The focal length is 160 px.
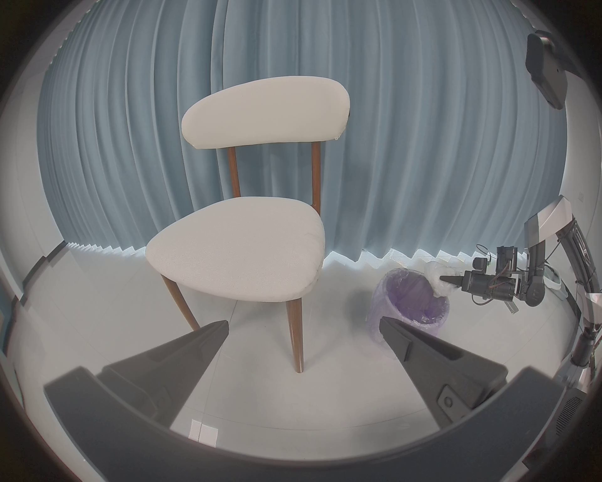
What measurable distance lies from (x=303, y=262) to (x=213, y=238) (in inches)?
7.67

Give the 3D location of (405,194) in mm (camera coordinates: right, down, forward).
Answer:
(481, -219, 657)

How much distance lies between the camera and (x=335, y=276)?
814 mm

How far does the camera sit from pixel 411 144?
1.688ft

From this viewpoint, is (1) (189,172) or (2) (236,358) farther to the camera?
(1) (189,172)

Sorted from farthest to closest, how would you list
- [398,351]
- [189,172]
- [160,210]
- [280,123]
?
[160,210] → [189,172] → [280,123] → [398,351]

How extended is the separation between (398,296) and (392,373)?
0.280 m

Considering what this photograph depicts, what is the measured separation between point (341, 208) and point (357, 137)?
1.098ft

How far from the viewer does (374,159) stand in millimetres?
560

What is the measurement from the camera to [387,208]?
0.720 m

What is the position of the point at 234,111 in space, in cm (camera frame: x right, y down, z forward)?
(-17.9, -35.2, 34.5)

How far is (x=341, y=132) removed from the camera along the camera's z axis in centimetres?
33.7

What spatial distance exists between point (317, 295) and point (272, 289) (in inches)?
21.58

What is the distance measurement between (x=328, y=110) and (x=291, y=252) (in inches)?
13.10

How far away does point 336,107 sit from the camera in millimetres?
298

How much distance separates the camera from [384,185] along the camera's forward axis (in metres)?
0.686

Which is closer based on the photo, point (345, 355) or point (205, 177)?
point (345, 355)

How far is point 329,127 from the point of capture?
336mm

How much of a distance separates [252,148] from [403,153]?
624 millimetres

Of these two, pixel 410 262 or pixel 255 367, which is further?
pixel 410 262

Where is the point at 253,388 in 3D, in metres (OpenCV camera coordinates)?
(-0.157, 0.475, 0.406)

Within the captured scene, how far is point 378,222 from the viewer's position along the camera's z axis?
784 mm

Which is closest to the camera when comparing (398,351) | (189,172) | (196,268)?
(398,351)
